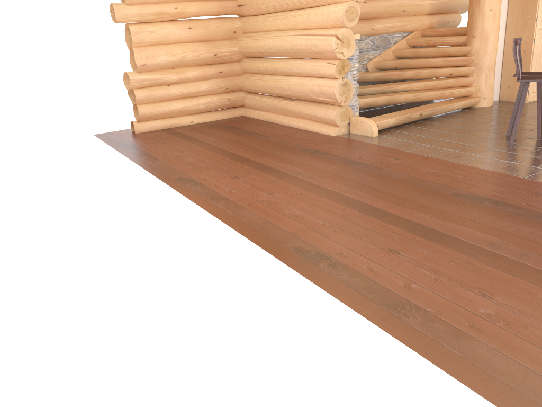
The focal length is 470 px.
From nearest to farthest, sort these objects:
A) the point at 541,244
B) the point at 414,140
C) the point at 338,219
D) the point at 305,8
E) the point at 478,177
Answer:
the point at 541,244 → the point at 338,219 → the point at 478,177 → the point at 414,140 → the point at 305,8

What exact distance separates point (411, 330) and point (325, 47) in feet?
17.9

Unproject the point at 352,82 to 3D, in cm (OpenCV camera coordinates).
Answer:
(130, -193, 753)

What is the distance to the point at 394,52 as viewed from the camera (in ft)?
30.7

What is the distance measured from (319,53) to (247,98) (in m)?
2.73

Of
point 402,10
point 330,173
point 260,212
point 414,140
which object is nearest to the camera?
point 260,212

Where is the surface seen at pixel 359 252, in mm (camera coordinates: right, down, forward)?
(693, 383, 3668)

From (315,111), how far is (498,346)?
5.87 meters

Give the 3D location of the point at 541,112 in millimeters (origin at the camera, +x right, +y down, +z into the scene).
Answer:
(3674, -1242, 6383)

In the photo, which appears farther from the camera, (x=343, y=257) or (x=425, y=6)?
(x=425, y=6)

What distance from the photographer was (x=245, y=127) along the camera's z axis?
28.6 ft

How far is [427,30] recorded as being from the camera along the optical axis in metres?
9.49

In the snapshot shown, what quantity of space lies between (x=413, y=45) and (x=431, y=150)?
160 inches

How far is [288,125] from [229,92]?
1.95m

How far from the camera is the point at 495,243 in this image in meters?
3.64

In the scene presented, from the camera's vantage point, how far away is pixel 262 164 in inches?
248

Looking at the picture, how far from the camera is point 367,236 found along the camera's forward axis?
12.9 feet

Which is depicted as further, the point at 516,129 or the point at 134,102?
the point at 134,102

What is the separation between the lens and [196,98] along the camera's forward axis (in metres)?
9.43

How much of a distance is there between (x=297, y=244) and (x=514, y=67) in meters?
7.44

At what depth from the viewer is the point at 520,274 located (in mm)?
3185

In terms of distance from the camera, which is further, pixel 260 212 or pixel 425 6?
pixel 425 6

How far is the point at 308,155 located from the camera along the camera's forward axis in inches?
257
